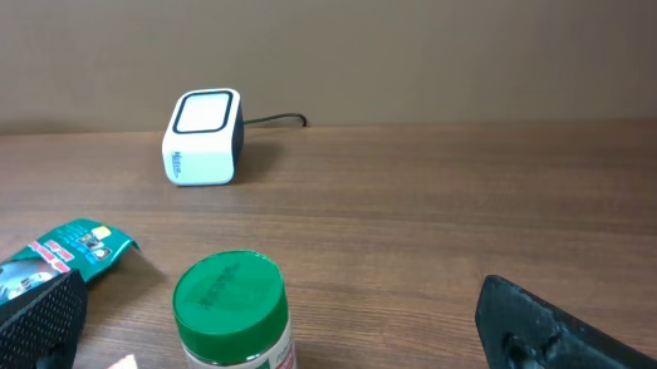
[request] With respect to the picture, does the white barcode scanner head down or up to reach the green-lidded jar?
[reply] down
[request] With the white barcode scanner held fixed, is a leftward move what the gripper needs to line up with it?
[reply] Yes
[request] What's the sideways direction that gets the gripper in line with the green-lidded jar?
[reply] left
